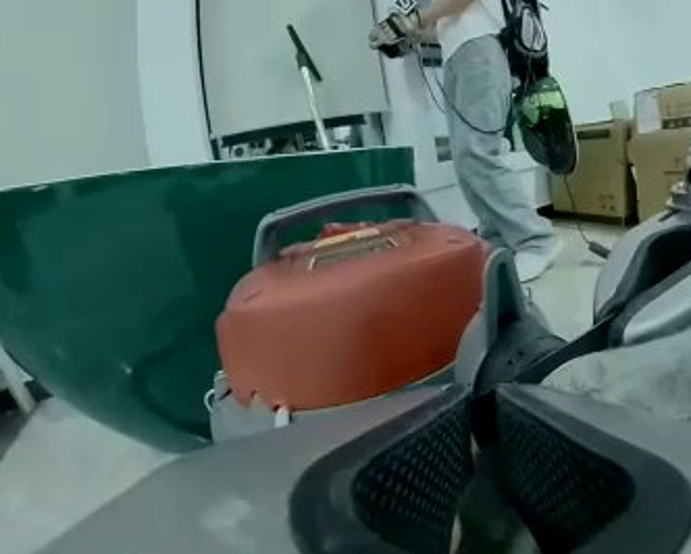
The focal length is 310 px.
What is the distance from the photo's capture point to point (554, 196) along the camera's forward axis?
1.414 meters

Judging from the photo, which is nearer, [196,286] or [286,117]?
[196,286]

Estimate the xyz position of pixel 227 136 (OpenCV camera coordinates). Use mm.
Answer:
(-508, -546, 1273)

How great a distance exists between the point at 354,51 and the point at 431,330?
4.992ft

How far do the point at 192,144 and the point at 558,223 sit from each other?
1.665m

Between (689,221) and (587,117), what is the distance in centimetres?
207.0

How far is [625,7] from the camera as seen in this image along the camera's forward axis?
123.5 centimetres

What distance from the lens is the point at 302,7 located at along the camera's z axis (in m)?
1.171

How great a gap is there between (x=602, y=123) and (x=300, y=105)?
133.8 centimetres

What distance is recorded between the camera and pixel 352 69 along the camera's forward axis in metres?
1.291

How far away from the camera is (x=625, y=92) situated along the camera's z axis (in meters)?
1.424

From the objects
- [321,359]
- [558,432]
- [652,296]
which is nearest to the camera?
[558,432]

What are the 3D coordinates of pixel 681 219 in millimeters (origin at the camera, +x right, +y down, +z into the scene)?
(191, -29, 111)

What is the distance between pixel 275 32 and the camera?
1185mm

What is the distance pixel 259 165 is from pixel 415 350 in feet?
1.694

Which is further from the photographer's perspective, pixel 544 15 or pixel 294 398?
pixel 544 15

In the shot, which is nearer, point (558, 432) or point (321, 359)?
point (558, 432)

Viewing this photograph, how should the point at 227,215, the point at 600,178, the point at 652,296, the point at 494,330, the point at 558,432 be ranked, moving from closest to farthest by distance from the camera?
the point at 558,432 → the point at 652,296 → the point at 494,330 → the point at 227,215 → the point at 600,178

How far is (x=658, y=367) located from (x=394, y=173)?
73.2 centimetres

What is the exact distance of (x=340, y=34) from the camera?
123.7 centimetres

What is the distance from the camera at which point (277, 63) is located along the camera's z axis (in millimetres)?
1226

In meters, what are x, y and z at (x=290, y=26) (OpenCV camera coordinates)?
(-0.300, -0.970, 1.096)

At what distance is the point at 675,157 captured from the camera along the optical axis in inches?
25.20
